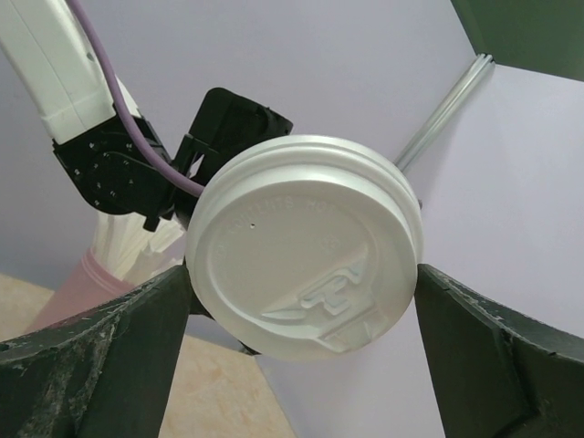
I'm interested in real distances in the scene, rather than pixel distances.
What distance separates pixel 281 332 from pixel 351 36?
75.7cm

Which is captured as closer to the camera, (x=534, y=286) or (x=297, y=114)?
(x=534, y=286)

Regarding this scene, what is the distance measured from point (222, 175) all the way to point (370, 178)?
50mm

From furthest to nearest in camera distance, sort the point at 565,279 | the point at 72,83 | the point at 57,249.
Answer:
the point at 57,249, the point at 565,279, the point at 72,83

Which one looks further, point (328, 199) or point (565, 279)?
point (565, 279)

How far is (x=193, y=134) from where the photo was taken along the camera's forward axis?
1.005 feet

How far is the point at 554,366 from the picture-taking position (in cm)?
6.3

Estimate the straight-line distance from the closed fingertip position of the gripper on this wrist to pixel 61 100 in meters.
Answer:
0.237

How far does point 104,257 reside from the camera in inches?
20.75

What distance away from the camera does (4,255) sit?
68.8cm

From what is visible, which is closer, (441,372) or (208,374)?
(441,372)

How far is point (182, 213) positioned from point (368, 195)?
0.732 ft

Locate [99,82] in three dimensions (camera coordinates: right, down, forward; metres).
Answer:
(-0.136, -0.096, 0.285)

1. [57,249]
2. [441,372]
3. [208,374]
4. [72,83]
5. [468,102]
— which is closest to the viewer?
[441,372]

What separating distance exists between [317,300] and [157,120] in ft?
2.074

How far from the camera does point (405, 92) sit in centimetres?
89.4

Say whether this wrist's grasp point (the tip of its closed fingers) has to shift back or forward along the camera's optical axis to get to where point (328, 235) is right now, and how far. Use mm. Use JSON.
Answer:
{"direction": "back", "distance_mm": 18}

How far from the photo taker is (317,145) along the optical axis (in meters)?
0.129

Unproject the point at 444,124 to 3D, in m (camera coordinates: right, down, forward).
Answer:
(0.382, -0.236, 0.966)

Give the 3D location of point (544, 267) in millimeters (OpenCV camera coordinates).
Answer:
(449, 87, 673)

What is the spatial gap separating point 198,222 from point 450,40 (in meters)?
0.937

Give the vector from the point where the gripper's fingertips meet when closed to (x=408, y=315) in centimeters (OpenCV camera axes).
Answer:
(23.7, 17.8, 65.6)

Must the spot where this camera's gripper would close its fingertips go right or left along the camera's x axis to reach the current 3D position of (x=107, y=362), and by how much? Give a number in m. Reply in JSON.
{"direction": "left", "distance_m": 0.045}

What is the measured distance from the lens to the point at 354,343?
0.473 ft

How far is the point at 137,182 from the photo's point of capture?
0.290 m

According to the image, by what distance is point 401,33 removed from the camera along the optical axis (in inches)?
32.24

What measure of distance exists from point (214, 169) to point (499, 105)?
0.823 metres
